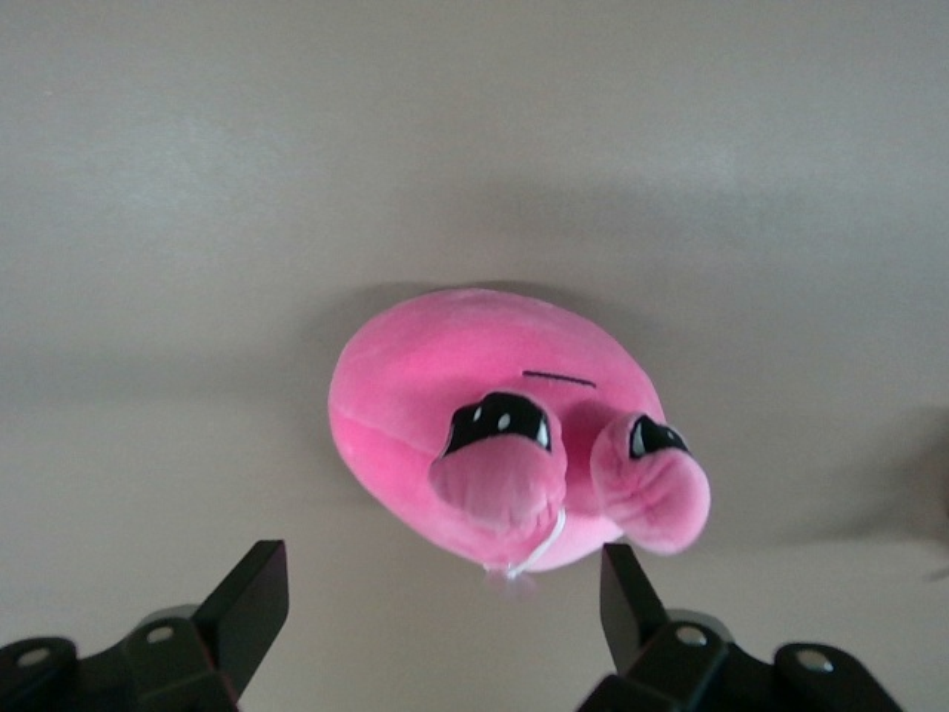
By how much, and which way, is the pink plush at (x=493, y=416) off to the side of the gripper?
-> Right: 1.6 cm
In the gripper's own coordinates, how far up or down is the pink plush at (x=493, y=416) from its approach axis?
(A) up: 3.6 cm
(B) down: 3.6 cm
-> A
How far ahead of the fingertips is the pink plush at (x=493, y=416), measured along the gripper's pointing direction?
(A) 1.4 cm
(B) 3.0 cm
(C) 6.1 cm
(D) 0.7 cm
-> C
